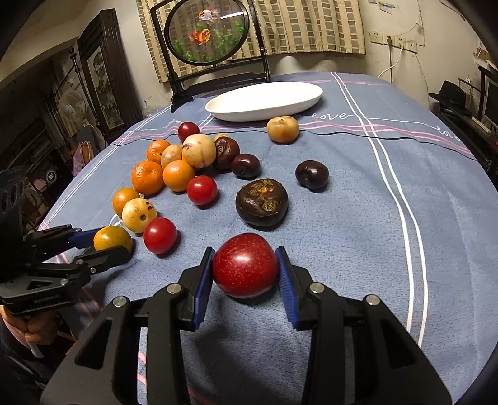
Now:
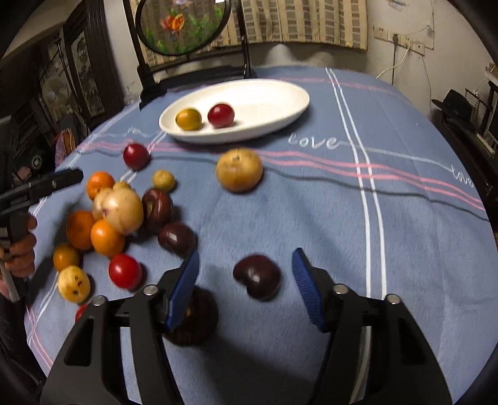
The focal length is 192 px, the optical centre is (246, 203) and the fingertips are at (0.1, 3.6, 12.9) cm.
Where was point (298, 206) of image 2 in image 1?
[328, 144]
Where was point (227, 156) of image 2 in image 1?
[274, 120]
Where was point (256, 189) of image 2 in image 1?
[296, 141]
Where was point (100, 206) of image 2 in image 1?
[171, 154]
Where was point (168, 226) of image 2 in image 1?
[238, 156]
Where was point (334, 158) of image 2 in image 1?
[346, 123]
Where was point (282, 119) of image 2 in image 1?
[306, 101]
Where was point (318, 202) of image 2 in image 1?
[340, 144]
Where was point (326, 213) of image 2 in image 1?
[346, 149]
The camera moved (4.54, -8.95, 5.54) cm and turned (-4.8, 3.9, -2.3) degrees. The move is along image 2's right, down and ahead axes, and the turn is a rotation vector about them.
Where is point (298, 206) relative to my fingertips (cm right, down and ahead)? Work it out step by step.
In image 1: (328, 144)
Lens distortion: too large to triangulate
Estimated depth ≈ 16.3 cm
Right of the camera = (x - centre x) · depth / focal length = (298 - 246) · 16.3 / 192 = 4.4 cm
Down from the camera = (y - centre y) · depth / focal length = (206 - 203) · 16.3 / 192 = 0.3 cm
Offset = (right, down, depth) - fingertips = (4.4, 0.3, 16.3) - (0.1, 3.6, 12.9) = (4.3, -3.3, 3.4) cm
Between the fingers? no
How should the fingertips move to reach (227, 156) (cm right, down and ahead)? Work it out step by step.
In image 1: (274, 120)
Lens distortion: too large to triangulate
Estimated depth ≈ 18.2 cm
Right of the camera = (x - centre x) · depth / focal length = (227 - 246) · 18.2 / 192 = -1.8 cm
Down from the camera = (y - centre y) · depth / focal length = (156 - 203) · 18.2 / 192 = -4.5 cm
Offset = (right, down, depth) - fingertips = (-1.8, -4.5, 18.2) - (0.1, 3.6, 12.9) = (-1.9, -8.1, 5.3) cm
Between the fingers? no
